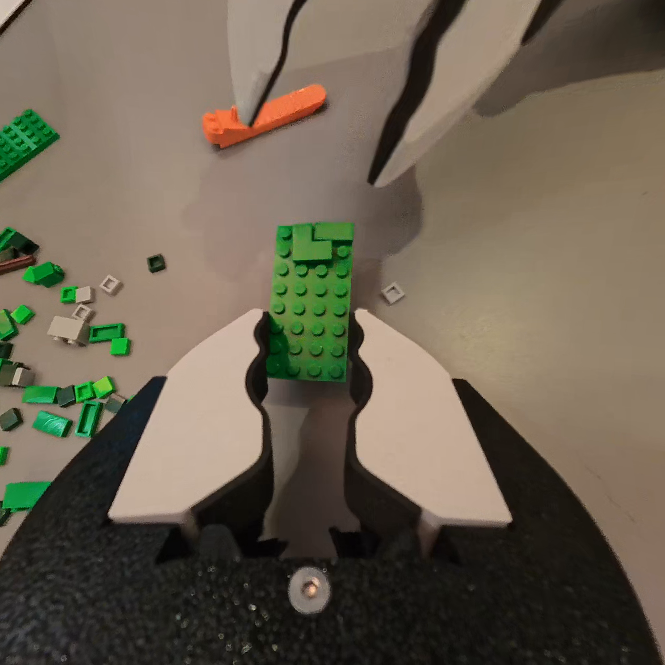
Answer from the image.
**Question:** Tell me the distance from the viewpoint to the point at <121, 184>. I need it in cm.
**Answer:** Around 20.1 cm

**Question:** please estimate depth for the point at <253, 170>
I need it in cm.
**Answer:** Around 20.1 cm

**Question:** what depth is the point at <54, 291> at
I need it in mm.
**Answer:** Around 179 mm

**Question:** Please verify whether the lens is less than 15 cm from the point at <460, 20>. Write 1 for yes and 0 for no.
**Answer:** 1

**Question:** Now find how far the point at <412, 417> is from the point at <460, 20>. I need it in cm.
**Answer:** Around 11.1 cm

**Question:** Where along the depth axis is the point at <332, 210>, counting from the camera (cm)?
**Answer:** Around 19.1 cm

